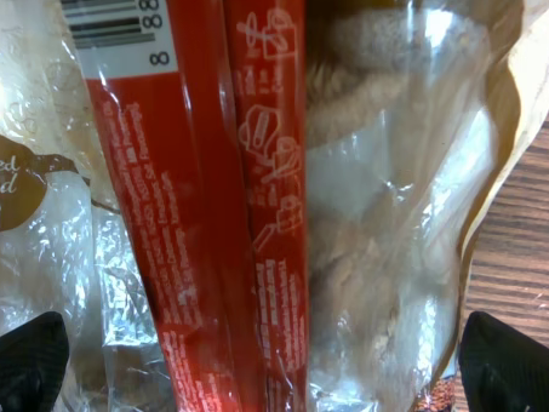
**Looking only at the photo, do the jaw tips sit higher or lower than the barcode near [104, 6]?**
In the photo, the jaw tips appear lower than the barcode near [104, 6].

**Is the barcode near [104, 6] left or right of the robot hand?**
In the photo, the barcode near [104, 6] is found to the left of the gripper.

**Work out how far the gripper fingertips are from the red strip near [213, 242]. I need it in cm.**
The gap from the gripper tips to the red strip near [213, 242] is around 4.6 cm.

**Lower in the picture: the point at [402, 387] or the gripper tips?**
In the picture, the point at [402, 387] appears lower than the gripper tips.

